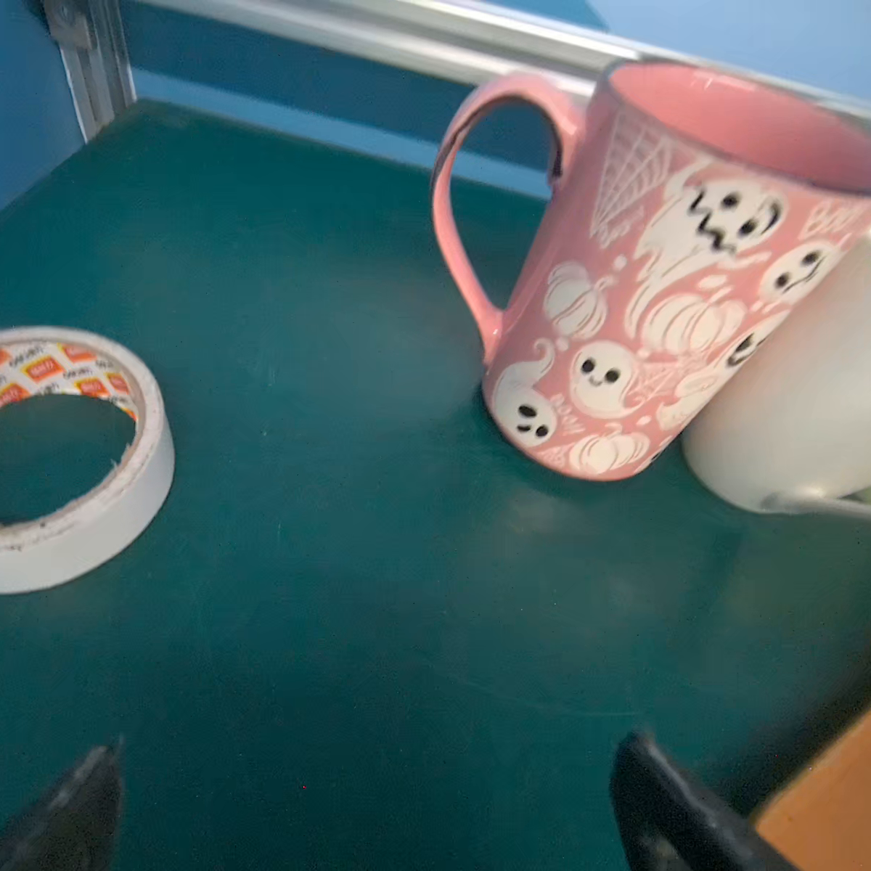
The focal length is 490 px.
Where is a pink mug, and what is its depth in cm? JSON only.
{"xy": [717, 189], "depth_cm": 12.1}
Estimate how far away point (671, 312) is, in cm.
14.3
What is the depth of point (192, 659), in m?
0.15
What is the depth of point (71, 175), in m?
0.30
